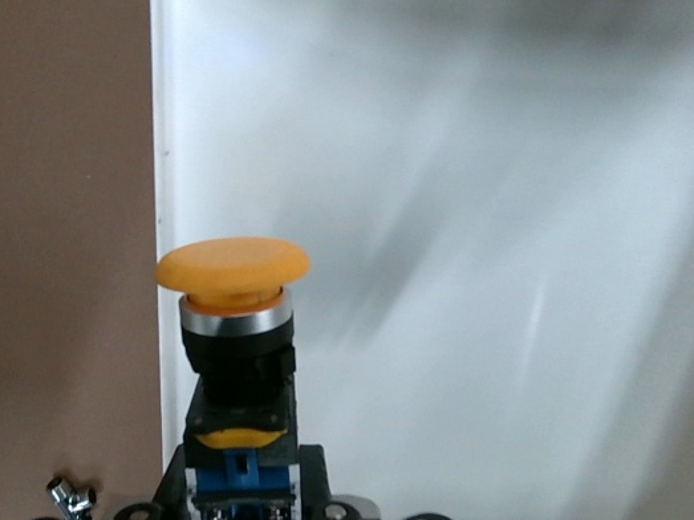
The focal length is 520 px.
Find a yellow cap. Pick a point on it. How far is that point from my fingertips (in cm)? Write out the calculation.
Where the fingertips would meet: at (249, 471), depth ≈ 16.4 cm
Yellow cap: at (224, 275), depth ≈ 12.8 cm
Ahead = object depth - fingertip depth = 12.8 - 16.4 = -3.6 cm
Right of the fingertips ≈ -0.4 cm
Down from the fingertips ≈ -6.2 cm
Total distance = √(ahead² + right² + down²) = √((-3.6)² + (-0.4)² + (-6.2)²) = 7.2 cm
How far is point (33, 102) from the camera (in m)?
0.352
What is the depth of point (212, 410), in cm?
13.6
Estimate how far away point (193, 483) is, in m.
0.136
